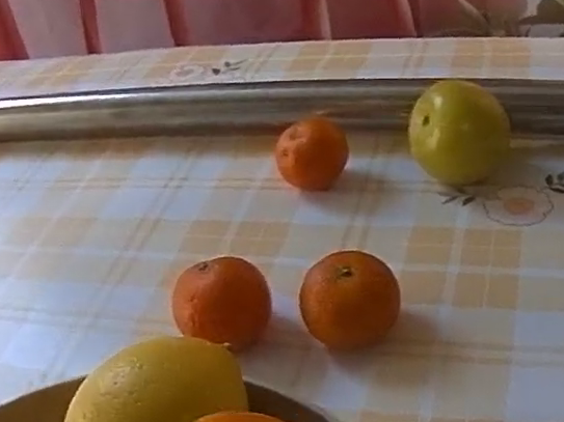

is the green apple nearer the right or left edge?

right

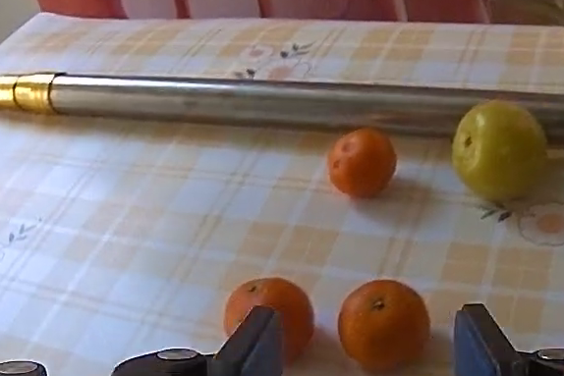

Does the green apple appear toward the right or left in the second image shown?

right

